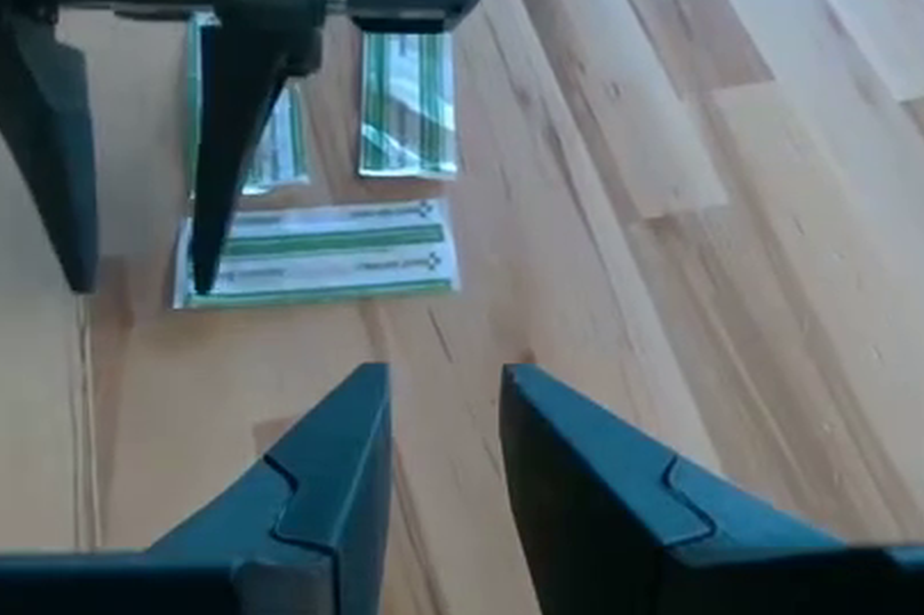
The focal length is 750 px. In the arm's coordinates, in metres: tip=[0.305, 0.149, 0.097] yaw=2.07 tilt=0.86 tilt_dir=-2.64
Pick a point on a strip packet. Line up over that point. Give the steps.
Strip packet: pixel (229, 275)
Spot straight below the gripper: (425, 522)
Gap right in the image ~ -0.060 m
Gap up in the image ~ 0.075 m
Image right, in the arm's axes = (cos(yaw), sin(yaw)) = (cos(2.07), sin(2.07)) = (-0.479, 0.878)
Image up, in the arm's axes = (-sin(yaw), cos(yaw)) = (-0.878, -0.479)
Move = gap right * image right + gap up * image up = -0.060 * (-0.479, 0.878) + 0.075 * (-0.878, -0.479) = (-0.037, -0.089) m
Target = tip + move = (0.305, 0.149) + (-0.037, -0.089) = (0.268, 0.060) m
Length of the move = sqrt((-0.037)**2 + (-0.089)**2) = 0.096 m
Lined up already (within 0.02 m)? 0.096 >= 0.02, so no
